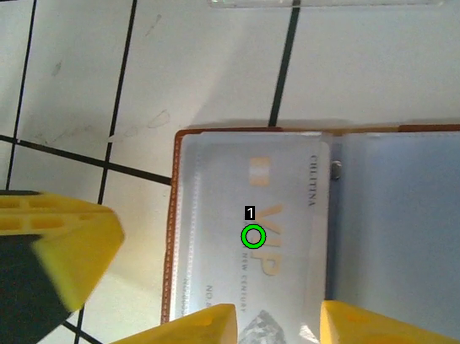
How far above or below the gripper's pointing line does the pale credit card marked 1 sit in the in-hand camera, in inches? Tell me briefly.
0.1in up relative to the gripper axis.
